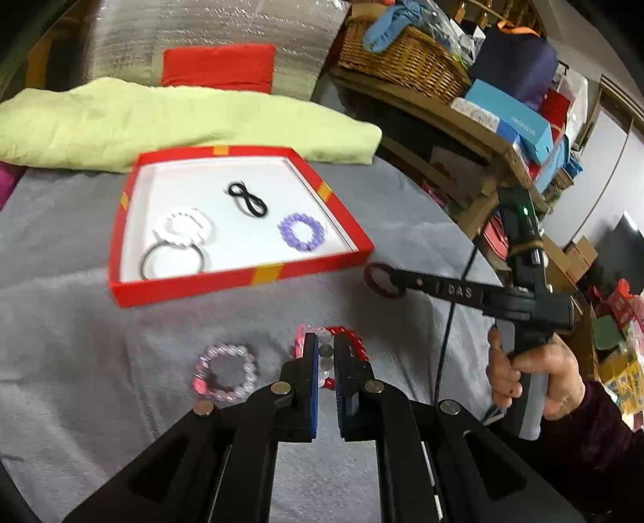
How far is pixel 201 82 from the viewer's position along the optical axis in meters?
0.553

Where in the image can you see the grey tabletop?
(81, 322)

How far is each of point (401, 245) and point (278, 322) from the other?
237 millimetres

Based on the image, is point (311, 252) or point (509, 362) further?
point (311, 252)

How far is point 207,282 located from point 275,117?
1.287 feet

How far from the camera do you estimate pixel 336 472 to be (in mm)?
139

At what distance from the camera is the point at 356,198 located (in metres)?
0.414

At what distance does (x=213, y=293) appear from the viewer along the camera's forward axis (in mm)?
201

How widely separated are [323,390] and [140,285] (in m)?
0.164

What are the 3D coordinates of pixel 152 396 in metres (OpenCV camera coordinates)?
(-0.118, 0.085, 0.128)

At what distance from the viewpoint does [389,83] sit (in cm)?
57.5

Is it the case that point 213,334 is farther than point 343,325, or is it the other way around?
point 343,325

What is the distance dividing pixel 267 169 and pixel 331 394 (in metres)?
0.339

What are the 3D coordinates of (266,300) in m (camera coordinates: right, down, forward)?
(-0.049, 0.021, 0.215)

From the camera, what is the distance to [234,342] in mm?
179

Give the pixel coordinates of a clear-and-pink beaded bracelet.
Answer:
[325,357]

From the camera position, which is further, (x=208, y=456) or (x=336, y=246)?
(x=336, y=246)

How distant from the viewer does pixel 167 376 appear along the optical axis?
142 millimetres

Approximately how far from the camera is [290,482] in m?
0.125
